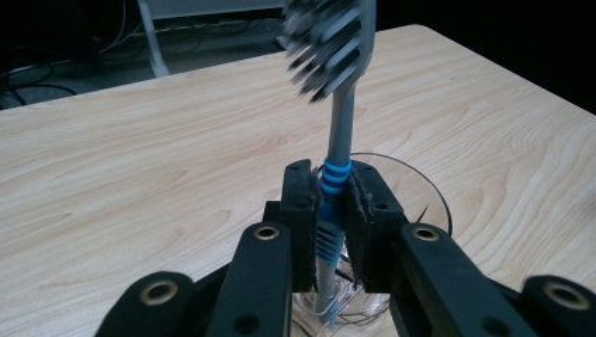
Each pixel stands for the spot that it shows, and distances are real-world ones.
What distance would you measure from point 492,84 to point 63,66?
1.863 metres

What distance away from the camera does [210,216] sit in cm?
26.3

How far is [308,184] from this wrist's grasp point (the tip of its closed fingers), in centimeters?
2.2

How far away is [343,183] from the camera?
0.312 feet

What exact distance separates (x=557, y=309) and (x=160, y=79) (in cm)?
43.2

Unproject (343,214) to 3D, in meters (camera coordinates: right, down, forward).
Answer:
(0.015, 0.015, 0.099)

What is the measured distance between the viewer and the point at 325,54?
7.2 cm

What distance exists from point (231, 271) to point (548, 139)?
46.3 cm

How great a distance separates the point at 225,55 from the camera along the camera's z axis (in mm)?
1744

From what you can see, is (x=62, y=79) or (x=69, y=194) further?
(x=62, y=79)

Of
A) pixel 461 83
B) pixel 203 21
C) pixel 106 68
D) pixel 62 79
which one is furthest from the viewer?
pixel 203 21

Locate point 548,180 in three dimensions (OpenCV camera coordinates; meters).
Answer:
(0.274, 0.013, 0.331)

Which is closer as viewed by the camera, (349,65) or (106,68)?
(349,65)

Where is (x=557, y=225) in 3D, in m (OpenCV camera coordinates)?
(0.248, 0.054, 0.290)

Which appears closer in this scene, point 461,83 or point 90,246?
point 90,246

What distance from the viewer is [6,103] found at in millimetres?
1290

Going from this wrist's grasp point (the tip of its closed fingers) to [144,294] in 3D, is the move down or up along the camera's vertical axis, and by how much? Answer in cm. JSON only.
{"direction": "down", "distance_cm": 1.6}

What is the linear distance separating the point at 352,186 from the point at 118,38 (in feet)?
6.406

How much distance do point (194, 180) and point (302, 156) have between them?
0.363ft

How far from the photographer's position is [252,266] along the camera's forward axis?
6.2 cm

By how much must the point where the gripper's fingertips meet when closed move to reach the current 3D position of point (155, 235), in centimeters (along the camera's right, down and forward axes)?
(-12.6, 4.6, 13.3)

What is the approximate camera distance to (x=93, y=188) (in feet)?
0.891

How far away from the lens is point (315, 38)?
0.239 ft

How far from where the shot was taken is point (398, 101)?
0.407 metres

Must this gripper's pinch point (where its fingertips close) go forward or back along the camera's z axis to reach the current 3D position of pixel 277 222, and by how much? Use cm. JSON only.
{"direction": "back", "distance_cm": 3.7}

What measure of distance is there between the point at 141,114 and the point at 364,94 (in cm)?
27.9

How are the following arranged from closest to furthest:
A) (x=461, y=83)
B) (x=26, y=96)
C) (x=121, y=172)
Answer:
(x=121, y=172) → (x=461, y=83) → (x=26, y=96)
